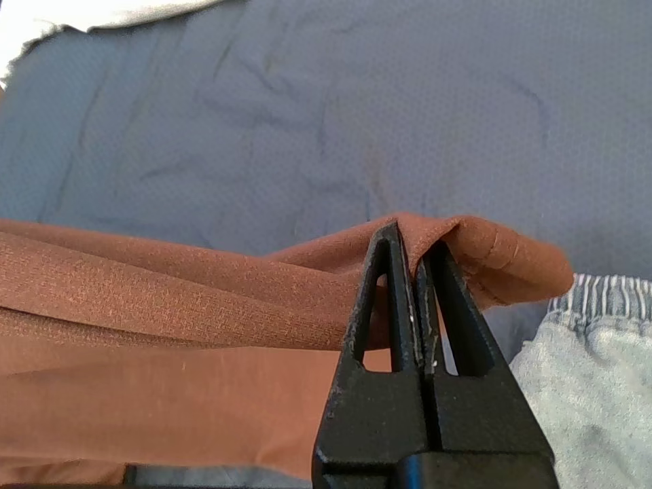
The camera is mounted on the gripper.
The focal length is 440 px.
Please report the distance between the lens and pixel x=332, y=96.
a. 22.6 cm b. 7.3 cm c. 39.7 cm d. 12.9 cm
c. 39.7 cm
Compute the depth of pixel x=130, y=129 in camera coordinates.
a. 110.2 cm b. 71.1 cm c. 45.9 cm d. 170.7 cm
c. 45.9 cm
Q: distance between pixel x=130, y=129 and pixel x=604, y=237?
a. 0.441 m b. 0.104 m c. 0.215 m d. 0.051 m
a. 0.441 m
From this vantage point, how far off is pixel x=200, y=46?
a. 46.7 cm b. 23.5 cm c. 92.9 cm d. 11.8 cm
a. 46.7 cm
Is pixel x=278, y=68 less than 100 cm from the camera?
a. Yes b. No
a. Yes
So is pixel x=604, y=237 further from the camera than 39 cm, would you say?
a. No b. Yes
a. No
